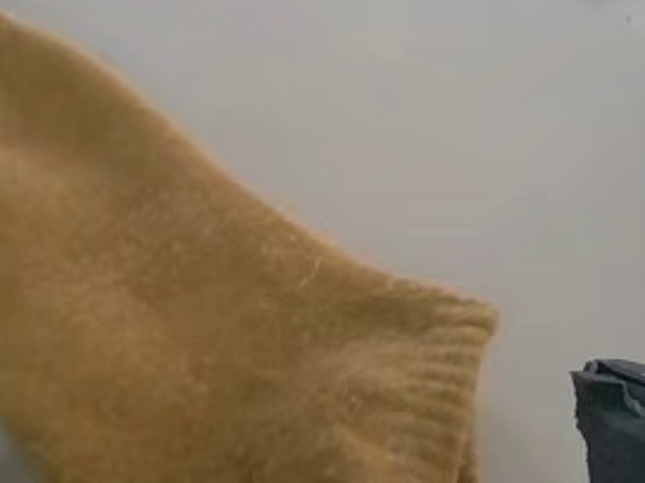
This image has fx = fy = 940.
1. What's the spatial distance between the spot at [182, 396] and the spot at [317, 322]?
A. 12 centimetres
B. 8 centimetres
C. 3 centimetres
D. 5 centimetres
C
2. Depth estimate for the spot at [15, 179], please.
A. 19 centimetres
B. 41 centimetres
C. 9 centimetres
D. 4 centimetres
A
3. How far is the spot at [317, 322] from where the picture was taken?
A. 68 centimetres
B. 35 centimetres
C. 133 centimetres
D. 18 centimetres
D
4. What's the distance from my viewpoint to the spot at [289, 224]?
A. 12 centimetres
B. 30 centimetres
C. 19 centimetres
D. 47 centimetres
C
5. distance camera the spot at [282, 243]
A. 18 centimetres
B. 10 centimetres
A
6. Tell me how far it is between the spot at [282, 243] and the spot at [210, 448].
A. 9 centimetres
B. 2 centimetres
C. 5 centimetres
C
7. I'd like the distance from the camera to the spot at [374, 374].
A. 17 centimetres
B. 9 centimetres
A
